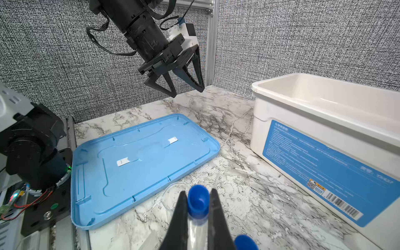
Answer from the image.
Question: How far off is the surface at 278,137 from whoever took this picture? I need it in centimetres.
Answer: The distance between the lens and the surface at 278,137 is 30.0 centimetres.

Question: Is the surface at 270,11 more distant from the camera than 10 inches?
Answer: Yes

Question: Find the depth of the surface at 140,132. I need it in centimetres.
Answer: The depth of the surface at 140,132 is 44.7 centimetres.

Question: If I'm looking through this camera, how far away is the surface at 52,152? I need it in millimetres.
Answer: The surface at 52,152 is at a depth of 254 millimetres.

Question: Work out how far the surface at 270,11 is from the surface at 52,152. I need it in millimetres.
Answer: The distance separating the surface at 270,11 and the surface at 52,152 is roughly 813 millimetres.

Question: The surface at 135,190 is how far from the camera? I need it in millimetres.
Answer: Looking through the camera, the surface at 135,190 is about 286 millimetres away.

